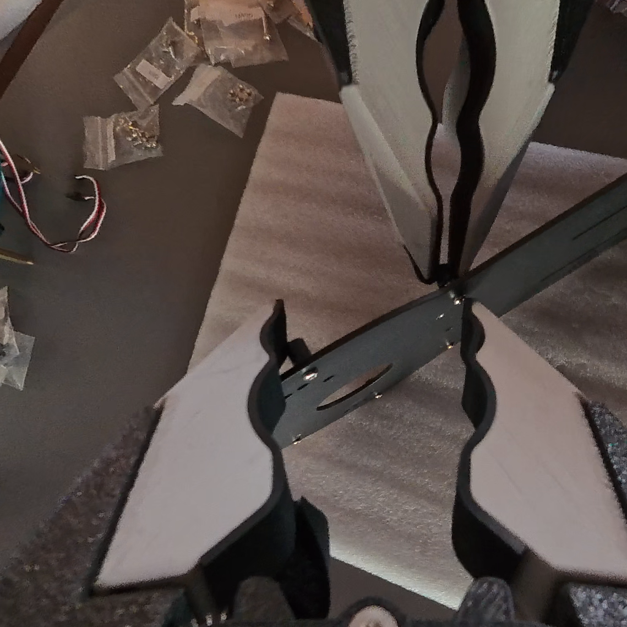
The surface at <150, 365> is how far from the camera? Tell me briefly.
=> It's roughly 33.1cm from the lens.
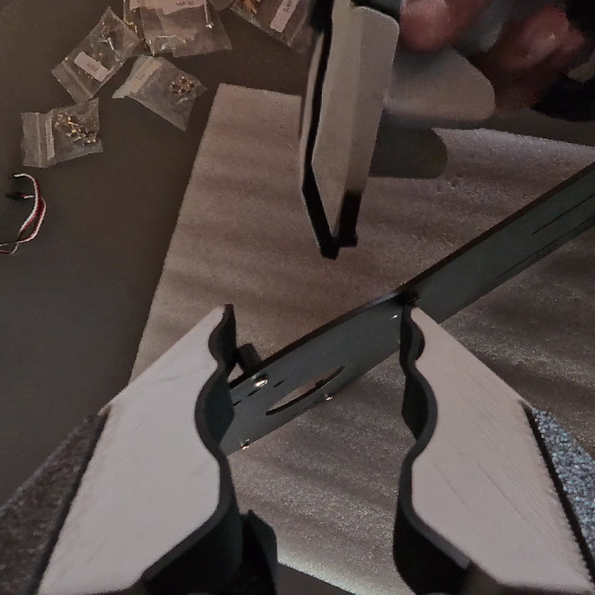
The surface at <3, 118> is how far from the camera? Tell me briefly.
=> It's roughly 37.8cm from the lens.
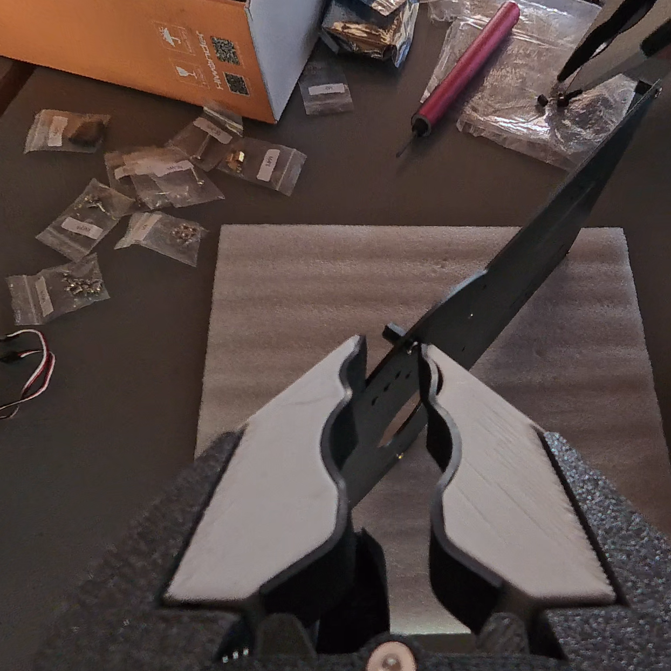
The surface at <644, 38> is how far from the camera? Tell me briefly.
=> It's roughly 32.0cm from the lens.
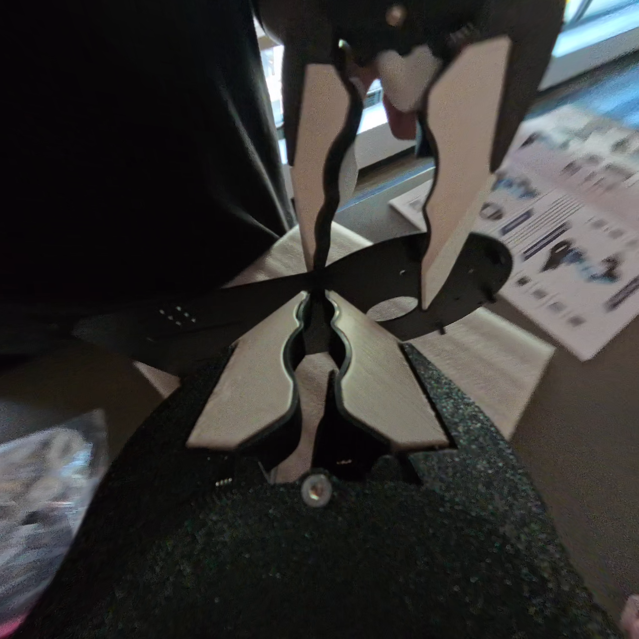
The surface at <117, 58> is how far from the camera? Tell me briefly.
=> It's roughly 15.8cm from the lens.
